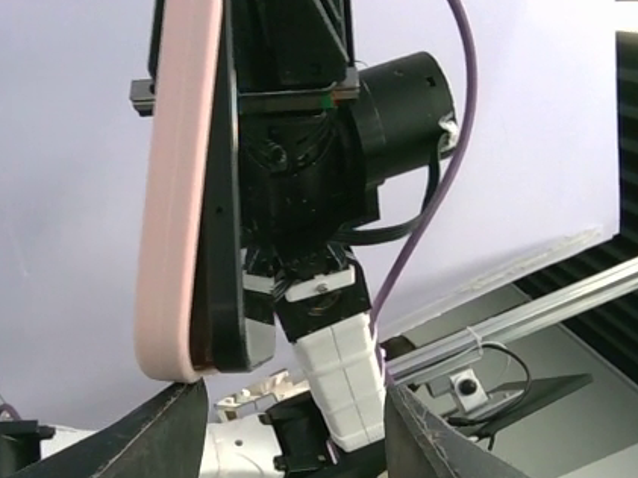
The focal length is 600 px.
The remaining forward travel before the fingers are even with the pink case at x=202, y=15 is 4.1cm.
Relative to the end effector, the pink case at x=202, y=15 falls on the left.
